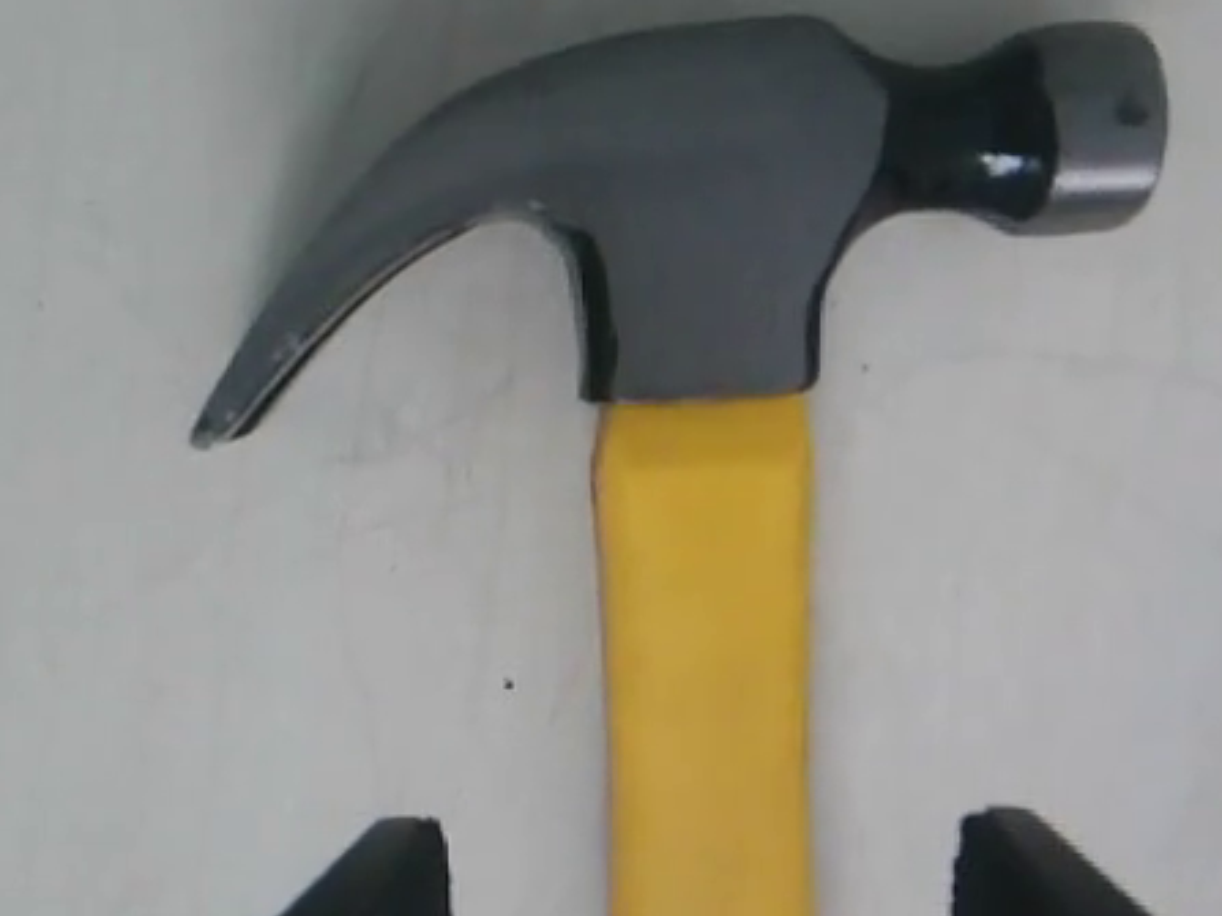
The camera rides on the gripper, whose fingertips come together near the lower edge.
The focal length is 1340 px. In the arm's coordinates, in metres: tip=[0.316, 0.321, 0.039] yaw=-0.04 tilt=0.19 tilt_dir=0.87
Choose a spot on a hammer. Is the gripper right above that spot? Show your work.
Hammer: at (703, 168)
Spot straight below the gripper: (667, 786)
Offset right in the picture ≈ 0.002 m
Offset up in the picture ≈ 0.066 m
Picture right, in the arm's axes = (cos(yaw), sin(yaw)) = (cos(-0.04), sin(-0.04)) = (0.999, -0.040)
Picture up, in the arm's axes = (-sin(yaw), cos(yaw)) = (0.040, 0.999)
Move = offset right · picture right + offset up · picture up = 0.002 · (0.999, -0.040) + 0.066 · (0.040, 0.999) = (0.005, 0.066) m
New position = tip + move = (0.316, 0.321) + (0.005, 0.066) = (0.321, 0.387) m
Length of the move = √(0.005² + 0.066²) = 0.066 m
Lined up (within 0.02 m)? 0.066 ≥ 0.02, so no
